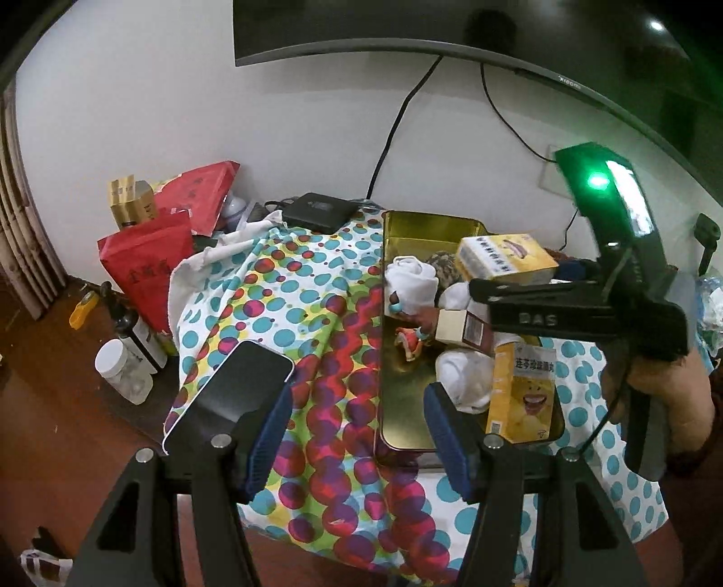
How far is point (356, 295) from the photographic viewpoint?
1.114ft

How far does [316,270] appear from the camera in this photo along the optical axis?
373mm

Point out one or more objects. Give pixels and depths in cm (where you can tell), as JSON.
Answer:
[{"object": "phone", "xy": [231, 393], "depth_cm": 23.2}, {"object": "tray", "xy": [398, 407], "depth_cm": 23.6}, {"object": "white jar", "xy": [122, 370]}, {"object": "brown box", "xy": [466, 328], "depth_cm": 22.0}, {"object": "dotted tablecloth", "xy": [294, 307], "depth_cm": 32.5}]

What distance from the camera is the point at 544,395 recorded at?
0.18 m

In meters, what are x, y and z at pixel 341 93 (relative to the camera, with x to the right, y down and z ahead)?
(-0.026, -0.363, 0.357)

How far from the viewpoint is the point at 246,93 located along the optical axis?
1.219ft

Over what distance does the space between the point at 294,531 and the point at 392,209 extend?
50.8 centimetres

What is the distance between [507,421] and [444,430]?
0.13 metres

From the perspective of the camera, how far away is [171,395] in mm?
382

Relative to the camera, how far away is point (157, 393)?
1.247 ft

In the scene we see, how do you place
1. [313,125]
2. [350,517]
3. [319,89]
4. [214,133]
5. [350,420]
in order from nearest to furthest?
[350,517]
[350,420]
[319,89]
[313,125]
[214,133]

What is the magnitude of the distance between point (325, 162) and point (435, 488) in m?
0.52

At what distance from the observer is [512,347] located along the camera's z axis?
0.630 feet

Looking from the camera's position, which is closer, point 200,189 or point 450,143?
point 450,143

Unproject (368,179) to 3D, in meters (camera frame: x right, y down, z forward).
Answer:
(0.021, -0.241, 0.465)

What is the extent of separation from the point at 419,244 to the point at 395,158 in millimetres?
163

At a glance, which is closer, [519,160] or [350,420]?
[350,420]

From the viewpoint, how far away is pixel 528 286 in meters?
0.15
